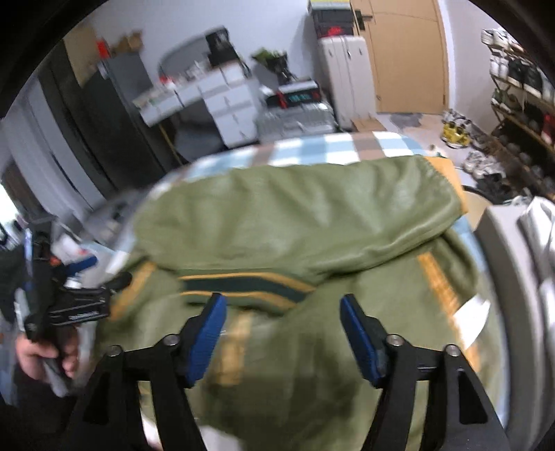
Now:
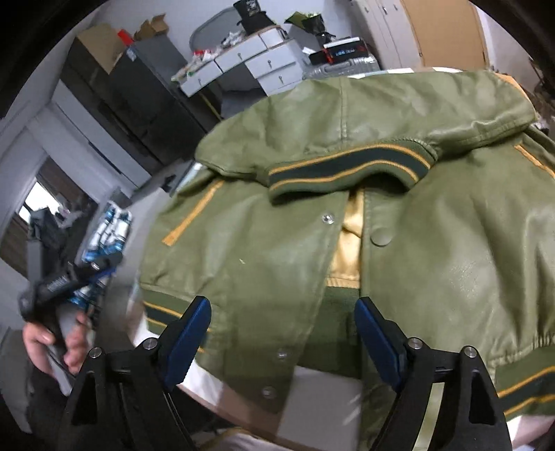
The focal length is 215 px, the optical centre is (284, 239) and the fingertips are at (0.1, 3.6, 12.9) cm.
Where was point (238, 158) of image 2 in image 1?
[163, 249]
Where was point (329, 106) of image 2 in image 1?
[238, 212]
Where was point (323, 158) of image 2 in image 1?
[221, 275]
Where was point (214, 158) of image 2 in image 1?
[146, 241]
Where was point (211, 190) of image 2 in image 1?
[144, 272]
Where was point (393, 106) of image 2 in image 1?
[297, 215]
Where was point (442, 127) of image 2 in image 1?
[330, 254]
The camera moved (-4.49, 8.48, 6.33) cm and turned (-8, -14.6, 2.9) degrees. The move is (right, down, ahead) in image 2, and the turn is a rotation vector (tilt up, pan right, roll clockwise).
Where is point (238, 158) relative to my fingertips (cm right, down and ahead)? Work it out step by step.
Match in image 1: (163, 249)
Lens distortion: too large to triangulate
Depth by eye: about 25.1 cm
Right of the camera: about -5.8 cm
Down from the camera: about -10.1 cm
Offset = (right, down, depth) - fingertips = (-5.8, -10.1, 25.1) - (0.1, 3.6, 12.9) = (-5.9, -13.7, 12.2) cm
Would closing now pinch that exact spot? no
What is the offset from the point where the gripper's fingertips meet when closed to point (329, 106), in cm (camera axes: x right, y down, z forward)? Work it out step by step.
Match in image 1: (238, 212)
Lens distortion: too large to triangulate
Depth by eye: about 21.9 cm
Right of the camera: about 5.3 cm
Down from the camera: about -16.0 cm
Offset = (right, down, depth) - fingertips = (5.3, -16.0, 21.9) - (0.1, 3.6, 12.9) = (5.2, -19.6, 9.0) cm
Would closing now pinch that exact spot? no
